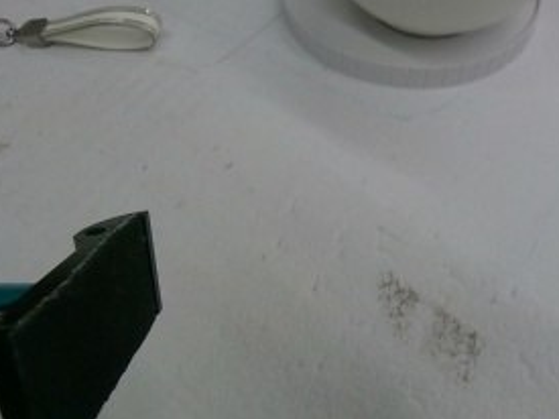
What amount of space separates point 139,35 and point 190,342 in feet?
0.643

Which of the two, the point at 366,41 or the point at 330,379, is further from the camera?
the point at 366,41

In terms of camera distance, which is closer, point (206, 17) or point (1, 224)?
point (1, 224)

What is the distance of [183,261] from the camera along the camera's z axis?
208mm

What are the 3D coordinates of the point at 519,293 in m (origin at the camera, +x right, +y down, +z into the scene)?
(0.106, 0.037, 0.185)

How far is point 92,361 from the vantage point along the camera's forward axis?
7.4cm

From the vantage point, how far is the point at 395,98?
9.79 inches

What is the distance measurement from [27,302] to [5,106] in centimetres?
24.8

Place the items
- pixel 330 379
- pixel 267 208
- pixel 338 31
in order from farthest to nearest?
pixel 338 31 > pixel 267 208 > pixel 330 379

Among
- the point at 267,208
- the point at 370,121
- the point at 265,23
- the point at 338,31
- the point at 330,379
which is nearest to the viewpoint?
the point at 330,379

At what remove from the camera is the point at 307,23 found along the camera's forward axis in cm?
26.9

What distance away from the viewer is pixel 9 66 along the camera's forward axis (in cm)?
28.8

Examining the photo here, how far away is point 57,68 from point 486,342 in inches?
11.18

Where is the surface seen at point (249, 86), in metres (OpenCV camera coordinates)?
(-0.017, -0.072, 0.262)

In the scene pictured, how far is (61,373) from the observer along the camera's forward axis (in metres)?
0.067

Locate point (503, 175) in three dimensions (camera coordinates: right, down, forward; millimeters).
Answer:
(115, -17, 217)

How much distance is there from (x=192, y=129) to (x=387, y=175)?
0.359 ft

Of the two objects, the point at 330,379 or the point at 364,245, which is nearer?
the point at 330,379

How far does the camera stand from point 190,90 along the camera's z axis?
0.866 feet

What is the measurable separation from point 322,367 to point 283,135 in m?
0.123

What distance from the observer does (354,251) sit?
203mm

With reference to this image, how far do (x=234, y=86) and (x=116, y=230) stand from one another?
19.6 centimetres

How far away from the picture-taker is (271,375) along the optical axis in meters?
0.179
